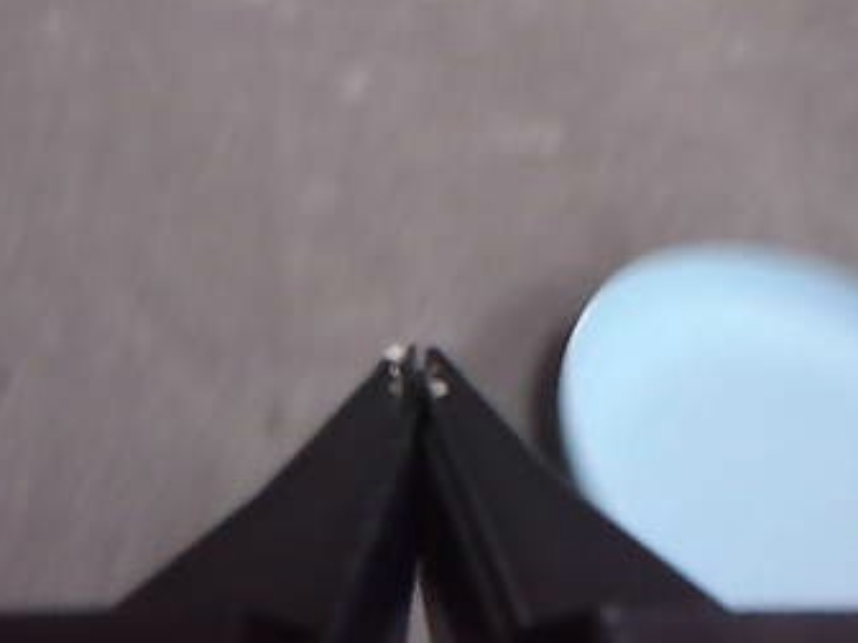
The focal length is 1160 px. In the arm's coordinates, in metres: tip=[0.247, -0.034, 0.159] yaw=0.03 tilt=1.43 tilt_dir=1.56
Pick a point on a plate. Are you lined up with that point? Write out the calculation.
Plate: pixel (833, 432)
Going straight down, the gripper lands: below the image
Error right in the image ≈ 0.182 m
Error up in the image ≈ 0.186 m
Image right, in the arm's axes = (cos(yaw), sin(yaw)) = (cos(0.03), sin(0.03)) = (1.000, 0.030)
Image up, in the arm's axes = (-sin(yaw), cos(yaw)) = (-0.030, 1.000)
Move = error right · image right + error up · image up = 0.182 · (1.000, 0.030) + 0.186 · (-0.030, 1.000) = (0.176, 0.191) m
Target = tip + move = (0.247, -0.034) + (0.176, 0.191) = (0.423, 0.157) m
Distance to move = √(0.176² + 0.191²) = 0.260 m
Lined up (within 0.02 m)? 0.260 ≥ 0.02, so no
